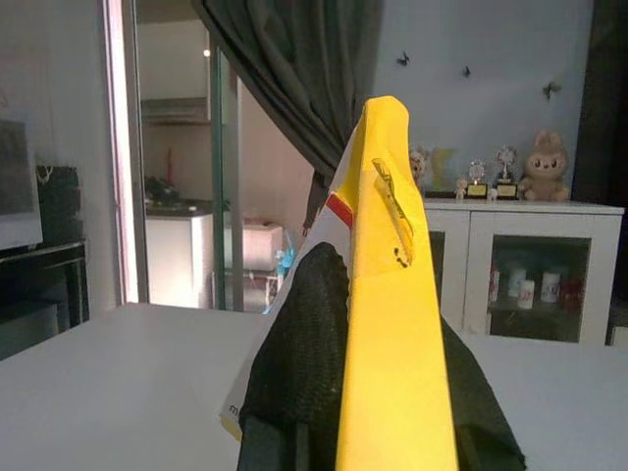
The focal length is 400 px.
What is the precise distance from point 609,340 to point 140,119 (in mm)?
1632

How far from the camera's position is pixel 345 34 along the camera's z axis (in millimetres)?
1241

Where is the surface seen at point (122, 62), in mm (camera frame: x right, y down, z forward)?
(-717, -638, 1456)

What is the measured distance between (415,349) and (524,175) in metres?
1.353

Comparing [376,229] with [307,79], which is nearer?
[376,229]

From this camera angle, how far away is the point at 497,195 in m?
1.218

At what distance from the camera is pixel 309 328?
65mm

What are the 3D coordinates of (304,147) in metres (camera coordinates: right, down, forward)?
(-0.044, -0.292, 1.320)

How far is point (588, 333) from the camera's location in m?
1.003

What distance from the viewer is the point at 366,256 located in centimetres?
7.3

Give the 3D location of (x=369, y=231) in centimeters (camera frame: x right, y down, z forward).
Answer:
(1.0, -0.1, 7.8)

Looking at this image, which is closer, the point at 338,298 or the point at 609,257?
the point at 338,298

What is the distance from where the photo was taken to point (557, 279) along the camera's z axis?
1014 mm

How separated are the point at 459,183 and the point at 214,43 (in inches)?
38.55

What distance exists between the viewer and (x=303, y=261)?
84 millimetres

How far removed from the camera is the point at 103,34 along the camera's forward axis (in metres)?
1.424

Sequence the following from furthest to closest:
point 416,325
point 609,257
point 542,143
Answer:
point 542,143 > point 609,257 > point 416,325

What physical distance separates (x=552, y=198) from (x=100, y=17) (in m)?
1.638

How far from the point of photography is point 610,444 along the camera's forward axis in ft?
1.208

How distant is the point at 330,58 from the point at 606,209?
2.873 ft

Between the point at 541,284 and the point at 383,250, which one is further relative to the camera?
the point at 541,284

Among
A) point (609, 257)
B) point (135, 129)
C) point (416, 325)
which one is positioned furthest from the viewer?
point (135, 129)

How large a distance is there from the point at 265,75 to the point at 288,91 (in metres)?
0.096
